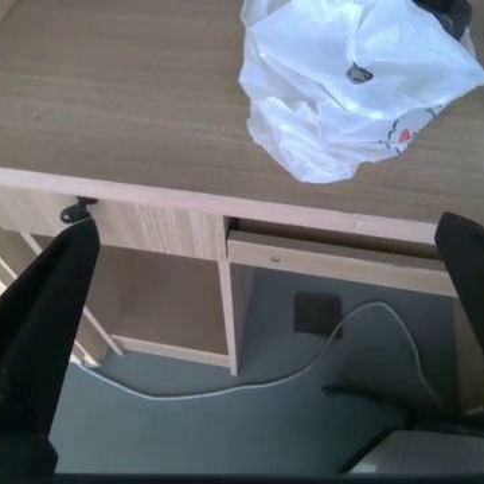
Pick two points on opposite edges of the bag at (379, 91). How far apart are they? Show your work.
Actual size ≈ 17.7 cm
Endpoints: (246, 91), (467, 91)
Size in the image = 467 - 246 = 221 px
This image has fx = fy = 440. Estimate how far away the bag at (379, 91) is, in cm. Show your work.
Distance from the camera = focal length · actual size / size in the image = 440 · 17.7 / 221 = 35.2 cm
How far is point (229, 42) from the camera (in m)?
0.508
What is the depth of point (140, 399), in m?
0.995
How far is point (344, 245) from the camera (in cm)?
48.0
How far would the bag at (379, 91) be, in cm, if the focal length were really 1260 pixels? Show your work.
Distance from the camera = focal length · actual size / size in the image = 1260 · 17.7 / 221 = 100.9 cm
